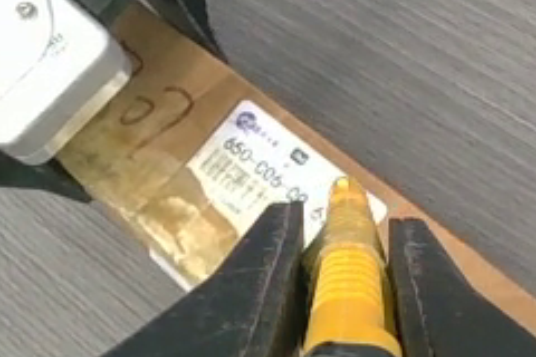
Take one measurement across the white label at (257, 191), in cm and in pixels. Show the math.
Physical size ≈ 4.1 cm
Edges: (232, 224), (298, 140)
Size in pixels = √((298 − 232)² + (224 − 140)²) = 107 px
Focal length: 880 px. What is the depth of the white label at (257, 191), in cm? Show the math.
Distance from the camera = focal length × physical size / size in pixels = 880 × 4.1 / 107 = 33.7 cm
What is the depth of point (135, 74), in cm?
35.9
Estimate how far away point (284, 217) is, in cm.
13.9
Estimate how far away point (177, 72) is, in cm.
35.7
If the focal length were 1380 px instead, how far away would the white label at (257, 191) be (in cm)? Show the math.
Distance from the camera = focal length × physical size / size in pixels = 1380 × 4.1 / 107 = 52.9 cm
